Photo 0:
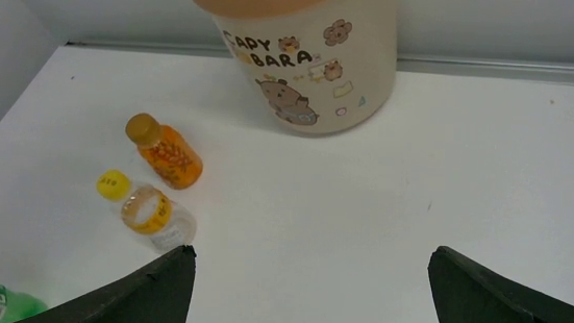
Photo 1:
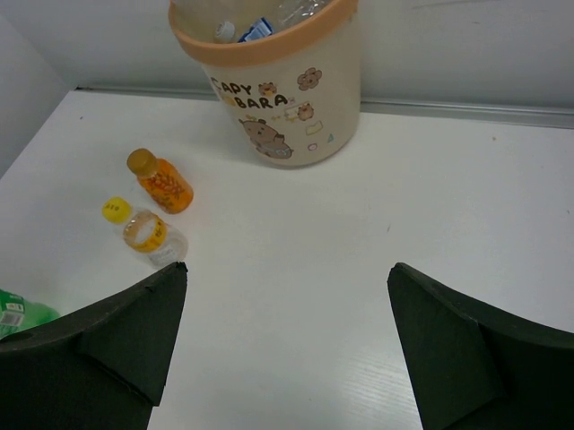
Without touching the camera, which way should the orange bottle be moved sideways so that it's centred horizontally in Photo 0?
right
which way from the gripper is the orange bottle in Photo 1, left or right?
left
